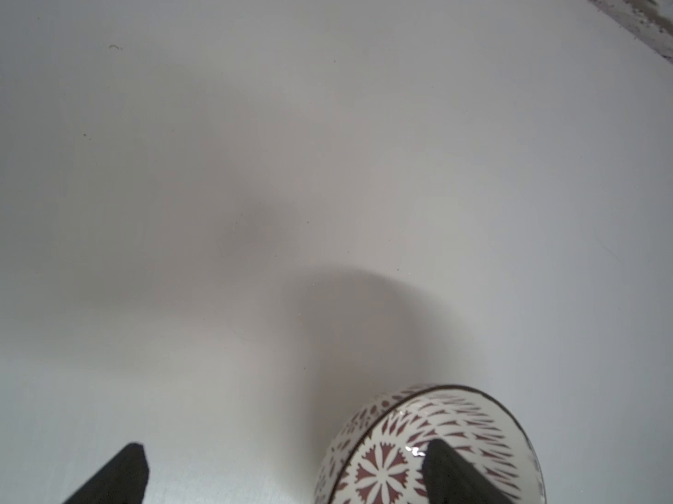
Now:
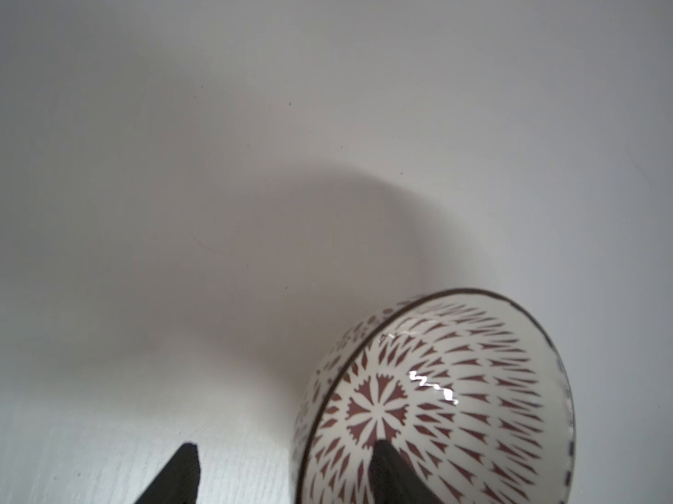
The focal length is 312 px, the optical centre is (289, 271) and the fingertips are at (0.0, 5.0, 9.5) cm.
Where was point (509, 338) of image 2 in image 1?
[486, 419]
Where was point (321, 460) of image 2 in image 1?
out of view
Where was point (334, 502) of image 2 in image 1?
out of view
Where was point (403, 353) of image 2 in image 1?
[402, 425]
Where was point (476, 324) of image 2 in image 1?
[459, 406]
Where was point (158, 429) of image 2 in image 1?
[200, 490]
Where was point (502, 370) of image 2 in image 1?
[484, 443]
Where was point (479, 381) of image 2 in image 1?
[467, 451]
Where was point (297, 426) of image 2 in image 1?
[316, 495]
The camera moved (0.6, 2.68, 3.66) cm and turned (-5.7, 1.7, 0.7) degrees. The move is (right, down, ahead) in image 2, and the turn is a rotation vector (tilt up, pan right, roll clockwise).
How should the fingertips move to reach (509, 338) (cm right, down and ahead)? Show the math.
Match in image 1: (486, 419)
Lens distortion: small, but non-square pixels can throw off triangulation
Depth ≈ 11.7 cm
Right of the camera ≈ 8.3 cm
Down from the camera ≈ 2.3 cm
Offset = (right, down, depth) - fingertips = (8.3, 2.3, 11.7) - (0.0, 5.0, 9.5) = (8.3, -2.7, 2.2) cm
Would closing now pinch that exact spot? no
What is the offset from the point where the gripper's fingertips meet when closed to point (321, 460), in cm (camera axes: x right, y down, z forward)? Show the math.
Match in image 1: out of view, so can't triangulate
Depth ≈ 13.2 cm
Right of the camera ≈ 1.3 cm
Down from the camera ≈ 7.5 cm
Offset = (right, down, depth) - fingertips = (1.3, 7.5, 13.2) - (0.0, 5.0, 9.5) = (1.3, 2.5, 3.7) cm
Would closing now pinch that exact spot? no
